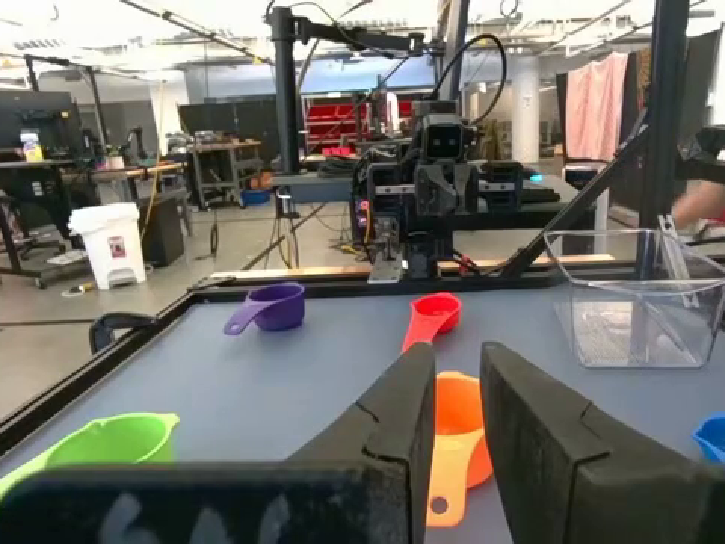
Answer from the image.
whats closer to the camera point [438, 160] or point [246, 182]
Point [438, 160].
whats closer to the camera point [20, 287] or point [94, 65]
Point [20, 287].
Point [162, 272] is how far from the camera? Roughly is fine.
15 feet.
